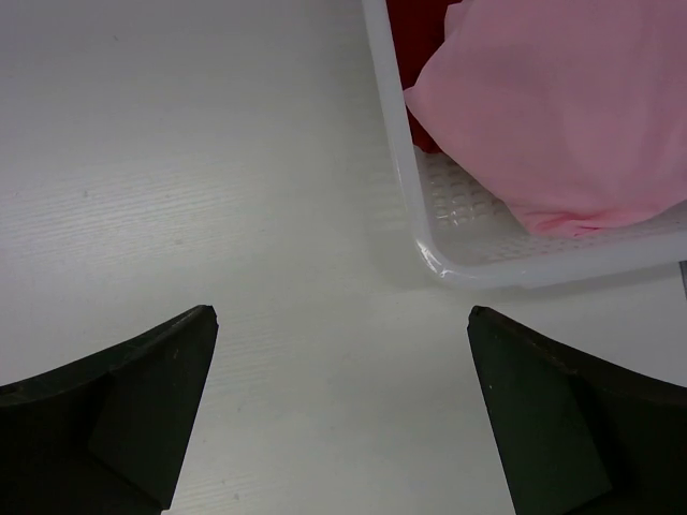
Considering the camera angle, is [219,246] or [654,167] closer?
[654,167]

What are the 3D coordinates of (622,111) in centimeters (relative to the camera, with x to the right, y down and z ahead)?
(16.3, -8.4, 24.2)

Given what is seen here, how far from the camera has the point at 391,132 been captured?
0.812ft

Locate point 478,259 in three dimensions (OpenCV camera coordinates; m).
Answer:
(0.087, 0.002, 0.265)

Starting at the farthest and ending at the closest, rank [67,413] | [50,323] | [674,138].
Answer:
1. [50,323]
2. [674,138]
3. [67,413]

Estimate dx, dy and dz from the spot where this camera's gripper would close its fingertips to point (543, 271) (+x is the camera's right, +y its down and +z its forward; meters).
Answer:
(0.119, -0.011, 0.097)

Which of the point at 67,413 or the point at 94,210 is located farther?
the point at 94,210

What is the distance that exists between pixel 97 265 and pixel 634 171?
0.39 meters

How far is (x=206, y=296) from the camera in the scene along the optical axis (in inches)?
13.27

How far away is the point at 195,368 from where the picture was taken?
13.0 centimetres

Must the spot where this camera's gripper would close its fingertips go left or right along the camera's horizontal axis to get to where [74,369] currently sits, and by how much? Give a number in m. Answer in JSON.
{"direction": "left", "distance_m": 0.056}

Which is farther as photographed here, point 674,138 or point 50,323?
point 50,323

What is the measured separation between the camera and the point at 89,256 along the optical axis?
0.33 m

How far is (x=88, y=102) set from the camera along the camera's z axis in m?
0.34

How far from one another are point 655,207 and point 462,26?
16.6 cm

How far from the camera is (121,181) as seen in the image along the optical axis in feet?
1.11

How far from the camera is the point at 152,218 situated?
0.34 m

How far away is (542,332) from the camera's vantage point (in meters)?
0.35

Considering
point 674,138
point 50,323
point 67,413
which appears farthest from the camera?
point 50,323

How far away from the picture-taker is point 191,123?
13.52 inches

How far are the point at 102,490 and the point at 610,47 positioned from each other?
29.5 centimetres

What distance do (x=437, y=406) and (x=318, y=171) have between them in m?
0.21

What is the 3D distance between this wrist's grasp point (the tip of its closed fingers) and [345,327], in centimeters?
19.6

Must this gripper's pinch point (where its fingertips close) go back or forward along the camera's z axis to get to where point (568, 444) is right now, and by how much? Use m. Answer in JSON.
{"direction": "back", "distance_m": 0.067}

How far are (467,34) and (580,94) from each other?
75 millimetres

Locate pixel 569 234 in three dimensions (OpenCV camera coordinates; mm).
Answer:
(154, -14, 281)

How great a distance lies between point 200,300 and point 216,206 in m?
0.08
